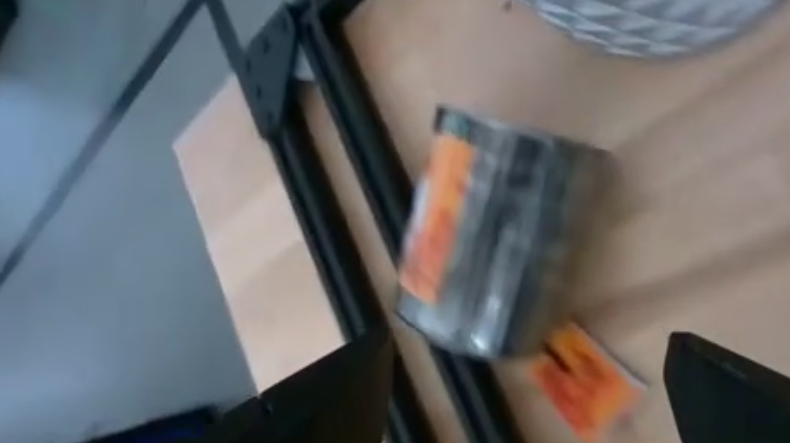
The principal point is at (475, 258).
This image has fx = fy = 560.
### how far away is the orange label from the gripper's fingertips in x, y and z? use meters and camera axes x forward, y left, z up, measuring from the fingertips.
(0.104, 0.024, 0.034)

### hey, could you tell me where the small orange tag is compared to the gripper's fingertips? i'd like x, y, z in meters, with the camera's axes being x forward, y left, z up.
(0.162, -0.042, -0.037)

